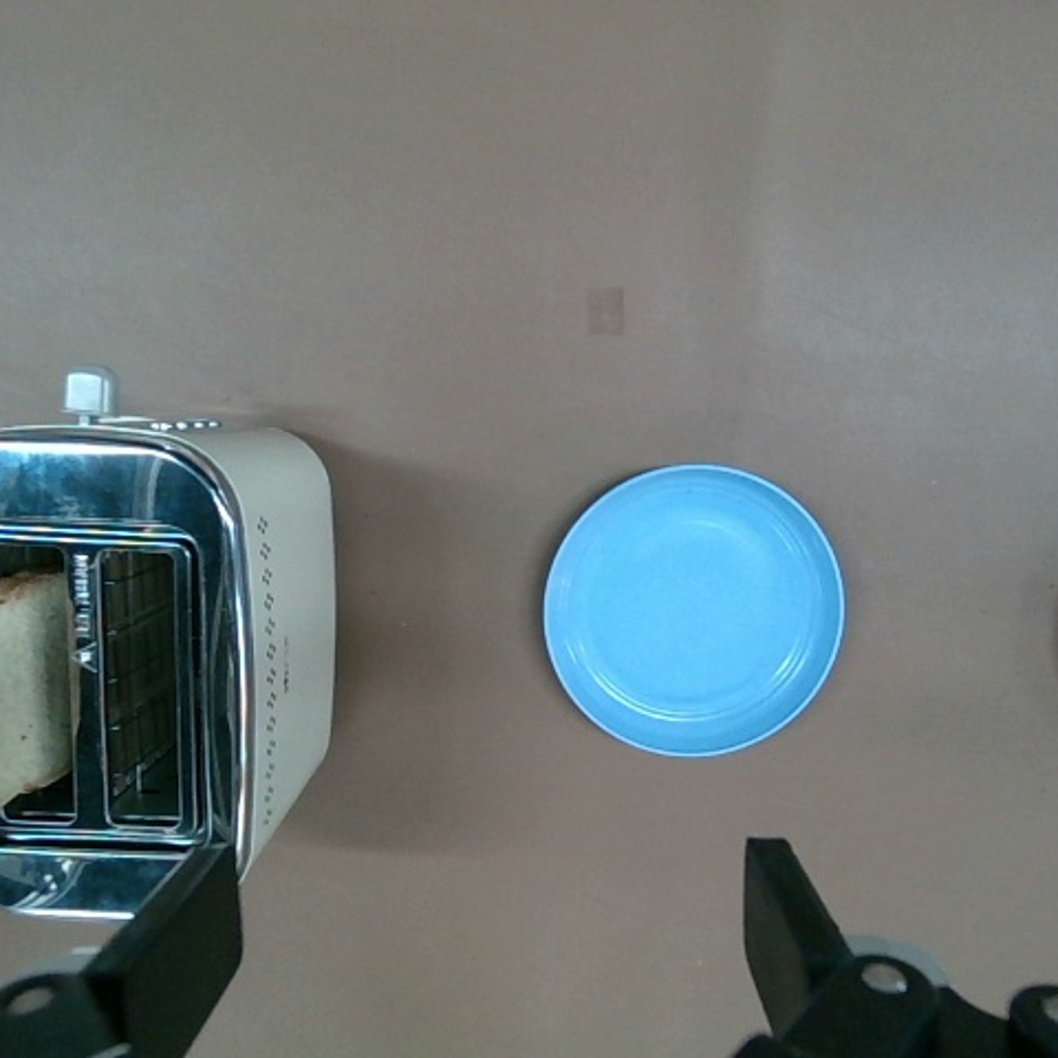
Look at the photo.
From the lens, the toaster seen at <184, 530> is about 39.5 centimetres away.
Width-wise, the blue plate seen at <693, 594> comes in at 19.8 centimetres.
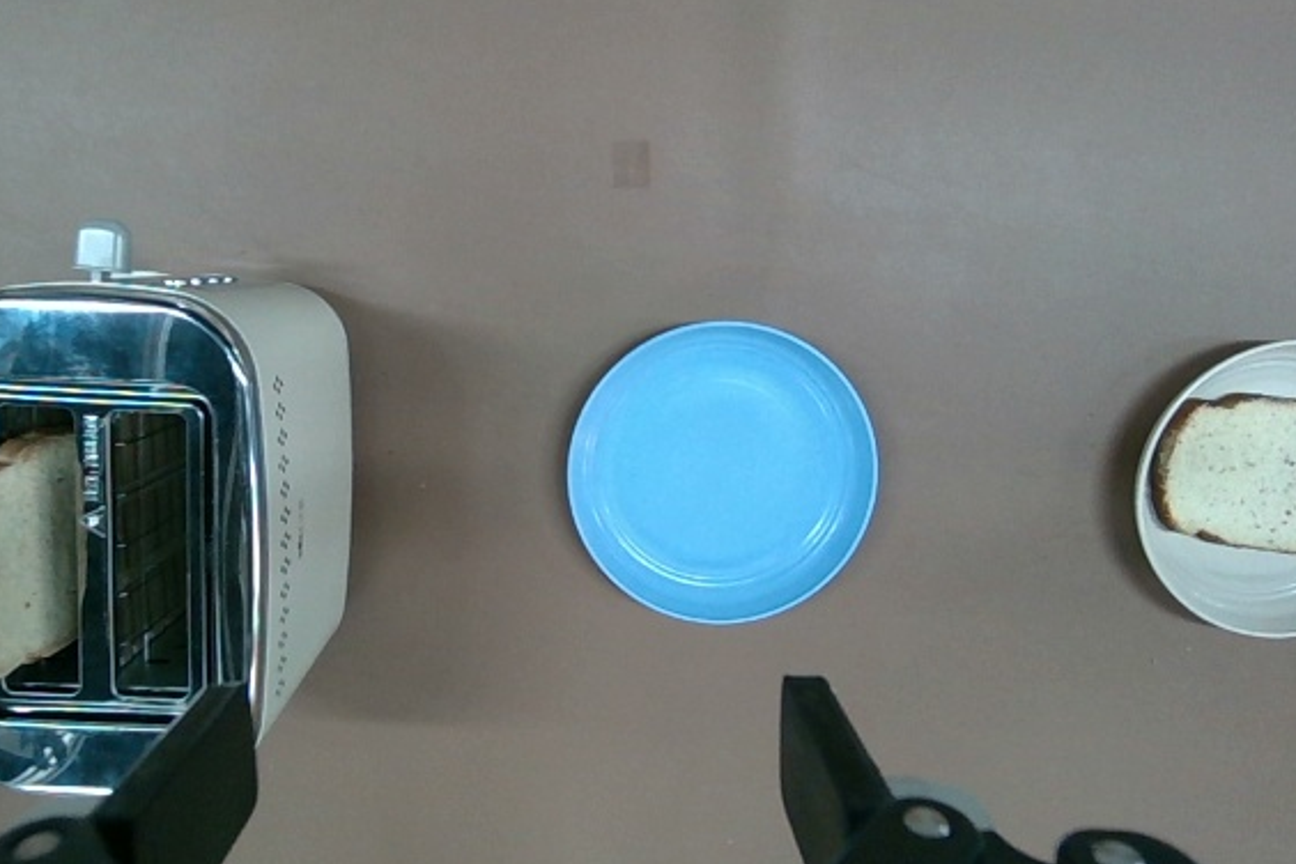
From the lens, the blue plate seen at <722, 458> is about 58.7 centimetres away.
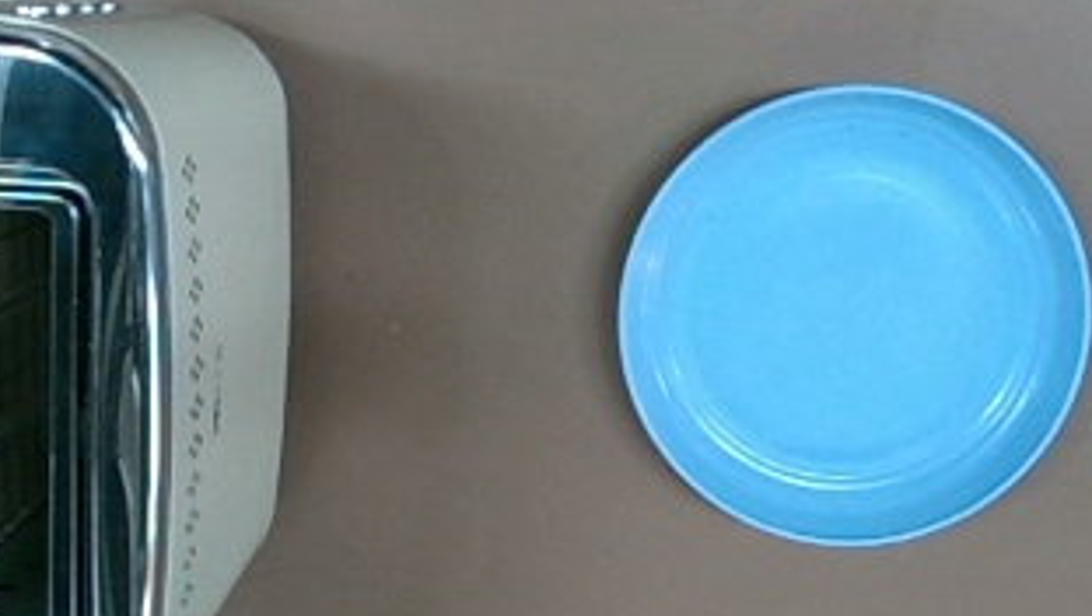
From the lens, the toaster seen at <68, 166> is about 39.9 centimetres away.
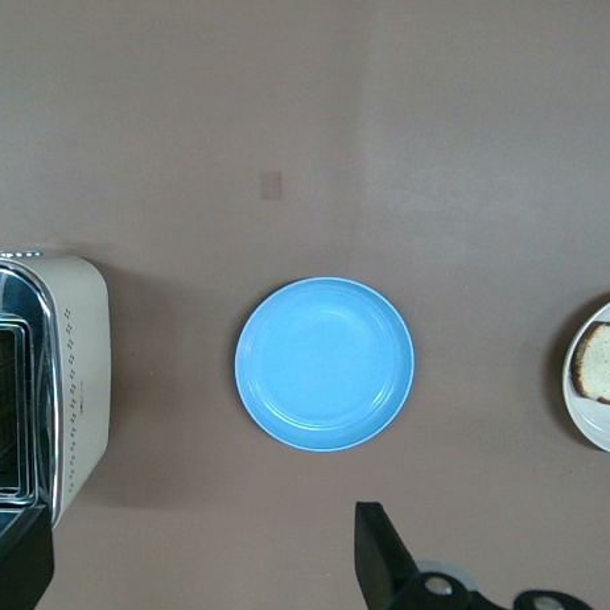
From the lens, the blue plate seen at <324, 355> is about 58.5 centimetres away.
